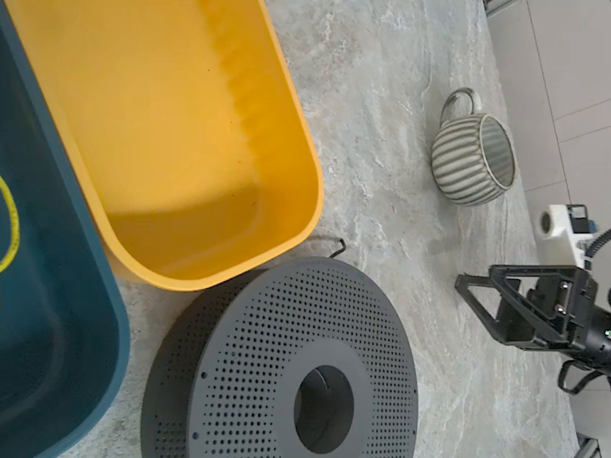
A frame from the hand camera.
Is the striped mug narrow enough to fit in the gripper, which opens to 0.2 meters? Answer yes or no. yes
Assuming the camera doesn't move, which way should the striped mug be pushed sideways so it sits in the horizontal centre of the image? left
